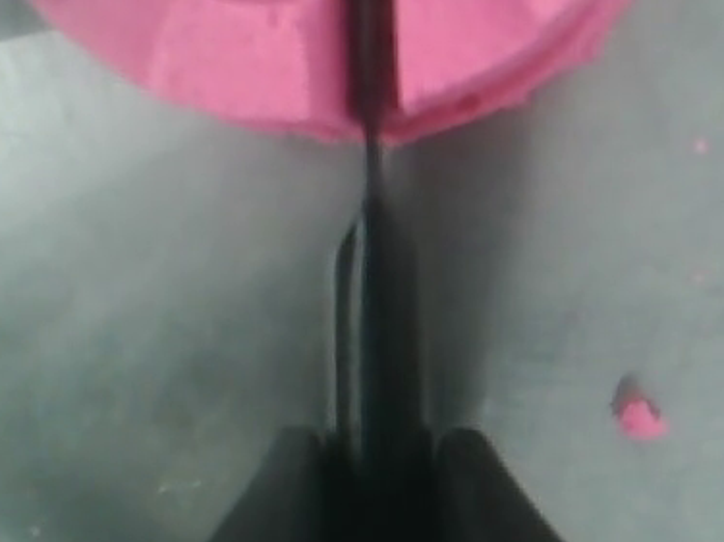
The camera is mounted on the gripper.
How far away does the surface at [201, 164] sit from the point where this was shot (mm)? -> around 120 mm
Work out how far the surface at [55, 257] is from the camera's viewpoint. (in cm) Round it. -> around 12 cm
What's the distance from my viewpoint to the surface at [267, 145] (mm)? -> around 119 mm
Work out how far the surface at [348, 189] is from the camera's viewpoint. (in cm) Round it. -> around 12 cm
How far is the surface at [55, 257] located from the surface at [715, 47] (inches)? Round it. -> around 3 in
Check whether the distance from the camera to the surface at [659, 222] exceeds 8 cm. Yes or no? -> yes
